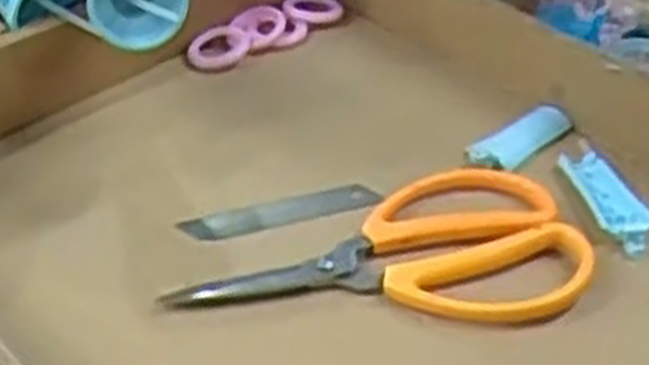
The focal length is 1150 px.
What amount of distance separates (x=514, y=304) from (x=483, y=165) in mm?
92

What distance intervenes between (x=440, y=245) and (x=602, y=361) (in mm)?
93

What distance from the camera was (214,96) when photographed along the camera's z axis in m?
0.64

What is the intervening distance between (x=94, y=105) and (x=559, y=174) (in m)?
0.25

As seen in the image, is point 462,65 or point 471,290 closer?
point 471,290

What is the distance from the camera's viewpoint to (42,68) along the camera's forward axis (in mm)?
618

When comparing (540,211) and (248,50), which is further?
(248,50)

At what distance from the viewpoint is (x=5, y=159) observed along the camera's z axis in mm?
598

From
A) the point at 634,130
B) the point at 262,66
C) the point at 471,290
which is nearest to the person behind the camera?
the point at 471,290

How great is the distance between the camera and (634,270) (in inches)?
21.03

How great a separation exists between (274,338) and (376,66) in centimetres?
22.6

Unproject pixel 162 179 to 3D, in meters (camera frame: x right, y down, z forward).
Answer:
(-0.084, -0.002, 0.588)

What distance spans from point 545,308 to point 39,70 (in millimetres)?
297

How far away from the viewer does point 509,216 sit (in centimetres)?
55.0

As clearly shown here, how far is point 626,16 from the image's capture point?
0.68 m

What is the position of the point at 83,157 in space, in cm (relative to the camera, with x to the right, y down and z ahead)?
(-12.6, -1.3, 59.6)

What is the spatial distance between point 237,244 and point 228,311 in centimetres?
5.0

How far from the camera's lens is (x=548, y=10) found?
676mm

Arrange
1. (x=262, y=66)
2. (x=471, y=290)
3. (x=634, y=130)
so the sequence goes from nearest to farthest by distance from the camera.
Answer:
(x=471, y=290) < (x=634, y=130) < (x=262, y=66)

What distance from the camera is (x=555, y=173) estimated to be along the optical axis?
22.93 inches

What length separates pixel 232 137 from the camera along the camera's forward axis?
2.047ft

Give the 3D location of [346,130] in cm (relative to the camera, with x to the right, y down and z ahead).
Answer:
(1.2, -2.9, 64.5)

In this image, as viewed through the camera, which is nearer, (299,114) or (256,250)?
(256,250)
